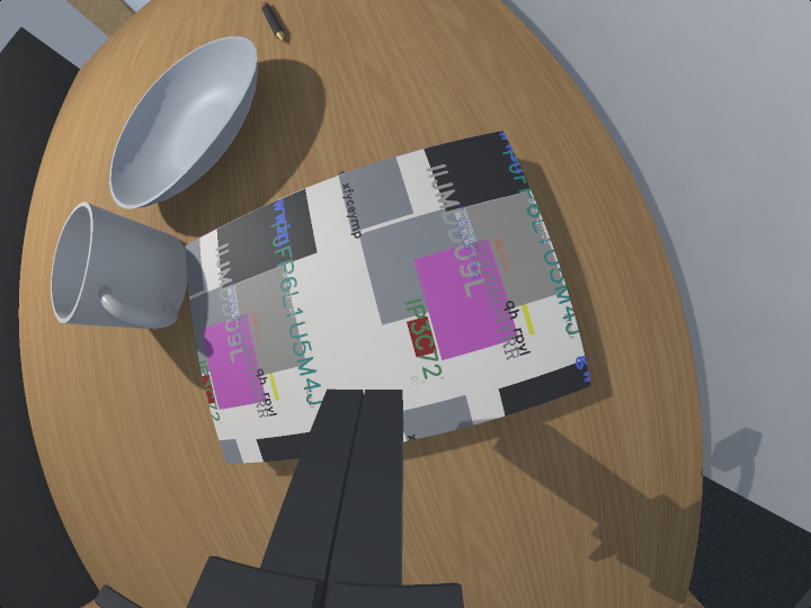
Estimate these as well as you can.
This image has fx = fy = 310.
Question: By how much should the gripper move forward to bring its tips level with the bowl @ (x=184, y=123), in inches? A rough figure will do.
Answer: Roughly 7 inches

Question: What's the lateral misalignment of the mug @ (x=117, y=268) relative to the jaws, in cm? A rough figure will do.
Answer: Left: 17 centimeters

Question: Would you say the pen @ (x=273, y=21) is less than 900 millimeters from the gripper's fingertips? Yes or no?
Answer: Yes

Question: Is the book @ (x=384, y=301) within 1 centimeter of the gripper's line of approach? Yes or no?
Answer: No

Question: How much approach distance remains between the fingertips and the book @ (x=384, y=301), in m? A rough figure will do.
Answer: Roughly 0.06 meters

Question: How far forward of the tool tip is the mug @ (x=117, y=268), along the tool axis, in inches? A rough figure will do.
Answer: Roughly 2 inches

